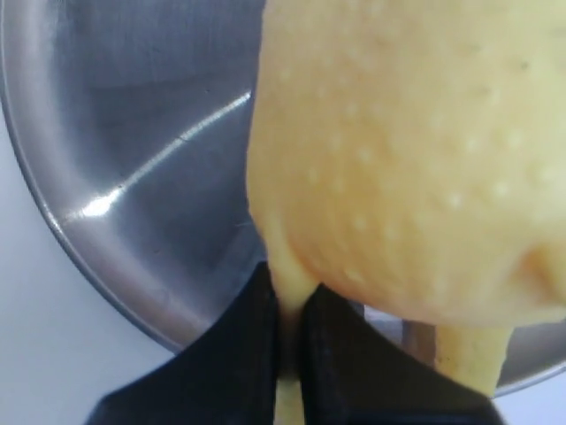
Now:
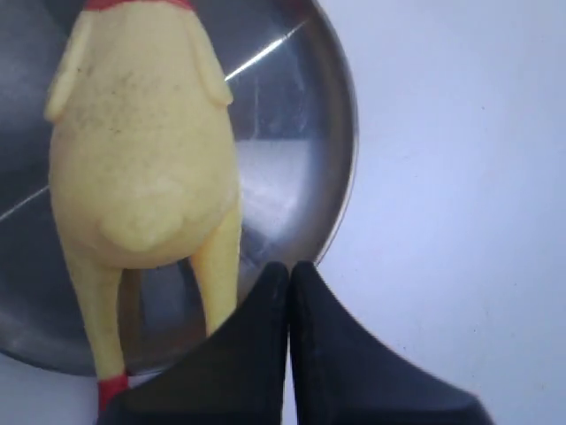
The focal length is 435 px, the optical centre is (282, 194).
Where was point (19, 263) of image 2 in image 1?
[181, 215]
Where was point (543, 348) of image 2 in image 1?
out of view
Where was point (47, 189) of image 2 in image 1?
[228, 114]
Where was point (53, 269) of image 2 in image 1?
[224, 232]
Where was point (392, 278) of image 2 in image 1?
out of view
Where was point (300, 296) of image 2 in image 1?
on the gripper
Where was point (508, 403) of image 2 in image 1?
out of view
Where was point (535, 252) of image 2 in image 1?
out of view
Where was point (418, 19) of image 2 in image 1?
out of view
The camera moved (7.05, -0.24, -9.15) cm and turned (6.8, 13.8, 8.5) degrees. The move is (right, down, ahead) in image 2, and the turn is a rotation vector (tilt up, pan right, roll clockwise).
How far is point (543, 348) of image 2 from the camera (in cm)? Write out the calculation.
Match in image 1: out of view, so can't triangulate
Estimated depth ≈ 27.7 cm
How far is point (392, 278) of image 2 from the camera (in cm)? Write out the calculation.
Match in image 1: out of view, so can't triangulate
Estimated depth ≈ 27.0 cm
